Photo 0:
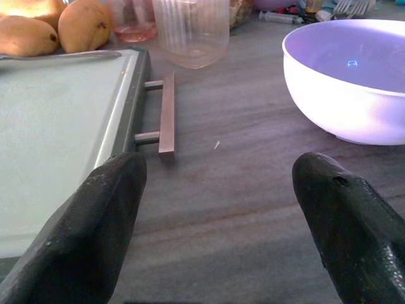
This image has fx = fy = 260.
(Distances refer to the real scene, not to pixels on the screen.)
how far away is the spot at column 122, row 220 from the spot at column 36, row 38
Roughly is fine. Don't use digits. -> Thirty-four centimetres
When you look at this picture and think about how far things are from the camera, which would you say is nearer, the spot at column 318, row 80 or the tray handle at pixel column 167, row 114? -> The spot at column 318, row 80
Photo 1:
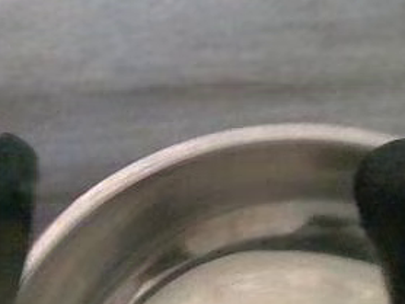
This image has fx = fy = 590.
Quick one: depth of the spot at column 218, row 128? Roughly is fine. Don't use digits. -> Seventeen centimetres
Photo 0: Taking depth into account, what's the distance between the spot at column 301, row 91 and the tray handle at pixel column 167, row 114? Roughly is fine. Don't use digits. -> Ten centimetres
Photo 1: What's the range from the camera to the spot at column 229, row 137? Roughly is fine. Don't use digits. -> Thirteen centimetres
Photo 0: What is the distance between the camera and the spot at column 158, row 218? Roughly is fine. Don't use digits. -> Fourteen centimetres
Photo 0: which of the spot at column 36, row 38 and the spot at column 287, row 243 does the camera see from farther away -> The spot at column 36, row 38
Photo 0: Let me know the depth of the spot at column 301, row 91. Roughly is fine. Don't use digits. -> Seventeen centimetres
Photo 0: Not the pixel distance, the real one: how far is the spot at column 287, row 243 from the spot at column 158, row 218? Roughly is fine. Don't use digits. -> Seven centimetres
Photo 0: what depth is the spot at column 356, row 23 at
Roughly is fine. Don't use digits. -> Twenty-two centimetres
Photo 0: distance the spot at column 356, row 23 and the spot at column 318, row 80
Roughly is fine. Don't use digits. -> Twelve centimetres
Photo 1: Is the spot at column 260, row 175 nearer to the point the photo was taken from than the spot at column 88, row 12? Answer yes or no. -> Yes
